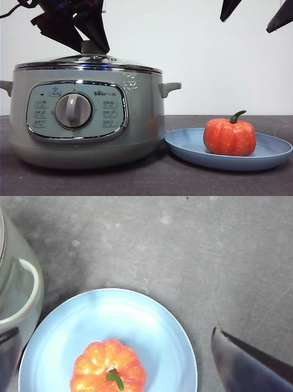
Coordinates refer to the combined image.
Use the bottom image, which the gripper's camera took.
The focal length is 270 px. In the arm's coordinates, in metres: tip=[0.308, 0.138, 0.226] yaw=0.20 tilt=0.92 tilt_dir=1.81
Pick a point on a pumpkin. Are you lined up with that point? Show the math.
Pumpkin: at (107, 374)
Spot straight below the gripper: (123, 389)
Offset right in the image ~ -0.016 m
Offset up in the image ~ 0.016 m
Image right, in the arm's axes = (cos(yaw), sin(yaw)) = (cos(0.20), sin(0.20)) = (0.980, 0.199)
Image up, in the arm's axes = (-sin(yaw), cos(yaw)) = (-0.199, 0.980)
Move = offset right * image right + offset up * image up = -0.016 * (0.980, 0.199) + 0.016 * (-0.199, 0.980) = (-0.019, 0.012) m
New position = tip + move = (0.308, 0.138) + (-0.019, 0.012) = (0.289, 0.150) m
Length of the move = sqrt((-0.019)**2 + 0.012**2) = 0.022 m
Lined up (within 0.02 m)? 0.022 >= 0.02, so no
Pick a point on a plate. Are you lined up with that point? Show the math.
Plate: at (161, 331)
Spot straight below the gripper: (123, 389)
Offset right in the image ~ 0.047 m
Offset up in the image ~ 0.078 m
Image right, in the arm's axes = (cos(yaw), sin(yaw)) = (cos(0.20), sin(0.20)) = (0.980, 0.199)
Image up, in the arm's axes = (-sin(yaw), cos(yaw)) = (-0.199, 0.980)
Move = offset right * image right + offset up * image up = 0.047 * (0.980, 0.199) + 0.078 * (-0.199, 0.980) = (0.031, 0.086) m
New position = tip + move = (0.308, 0.138) + (0.031, 0.086) = (0.339, 0.224) m
Length of the move = sqrt(0.031**2 + 0.086**2) = 0.091 m
Lined up (within 0.02 m)? 0.091 >= 0.02, so no
